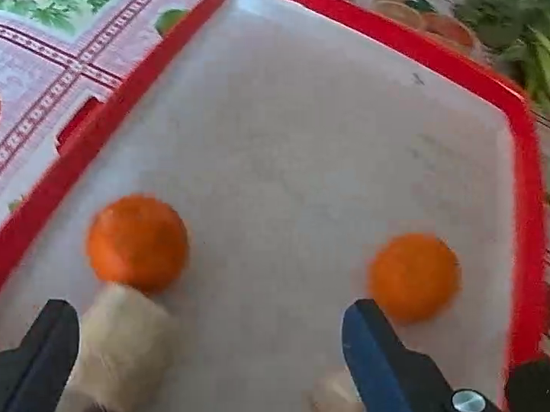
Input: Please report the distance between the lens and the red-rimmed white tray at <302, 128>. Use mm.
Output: roughly 232 millimetres
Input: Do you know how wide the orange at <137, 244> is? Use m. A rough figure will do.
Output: roughly 0.03 metres
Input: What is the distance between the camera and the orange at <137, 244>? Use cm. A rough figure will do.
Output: roughly 15 centimetres
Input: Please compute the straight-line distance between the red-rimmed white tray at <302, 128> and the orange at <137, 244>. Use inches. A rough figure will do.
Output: roughly 5 inches
